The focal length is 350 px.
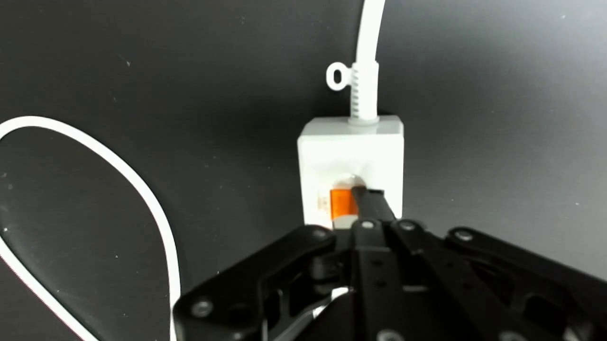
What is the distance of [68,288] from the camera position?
0.999ft

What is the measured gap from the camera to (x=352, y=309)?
87mm

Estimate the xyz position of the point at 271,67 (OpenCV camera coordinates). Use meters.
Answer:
(-0.019, -0.059, 0.195)

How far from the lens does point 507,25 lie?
0.164m

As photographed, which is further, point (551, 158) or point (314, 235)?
point (551, 158)

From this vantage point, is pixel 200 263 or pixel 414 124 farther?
pixel 200 263

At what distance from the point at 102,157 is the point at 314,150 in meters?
0.161

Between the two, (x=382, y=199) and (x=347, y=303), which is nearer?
(x=347, y=303)

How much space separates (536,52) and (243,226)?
0.195 metres

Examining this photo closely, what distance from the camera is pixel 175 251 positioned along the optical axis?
26.1 centimetres

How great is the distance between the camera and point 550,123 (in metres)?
0.177

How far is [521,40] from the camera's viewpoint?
165mm

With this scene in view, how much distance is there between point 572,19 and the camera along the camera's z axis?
0.518 ft

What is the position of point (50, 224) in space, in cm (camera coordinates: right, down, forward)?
(-20.4, 4.2, 27.9)

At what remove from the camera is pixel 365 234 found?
121 mm

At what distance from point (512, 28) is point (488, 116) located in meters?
0.043

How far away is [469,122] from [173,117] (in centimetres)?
17.4

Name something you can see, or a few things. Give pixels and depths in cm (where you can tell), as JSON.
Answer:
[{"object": "thin white cable", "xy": [142, 182]}, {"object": "orange button", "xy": [343, 203], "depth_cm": 17.7}, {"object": "table", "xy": [228, 85], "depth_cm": 20.4}, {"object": "thicker white cord", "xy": [370, 33]}]
